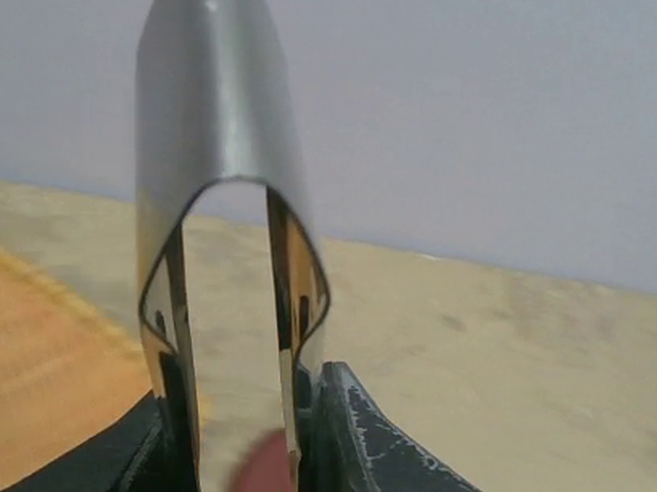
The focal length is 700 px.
Operator: what depth is the spot at 66,307 at
Robot: 0.426 m.
Operator: How big is the depth gap between the spot at 643,425 and the spot at 57,8?
Robot: 0.209 m.
Operator: Please determine whether the spot at 335,393 is closer to the camera than the spot at 16,320. Reply YES or NO.
Robot: YES.
Operator: Now determine: the spot at 525,127 or the spot at 590,221, which is farther from the camera?
Robot: The spot at 590,221.
Operator: Estimate the distance that separates the spot at 590,221 and the spot at 643,425.
Robot: 0.186 m.
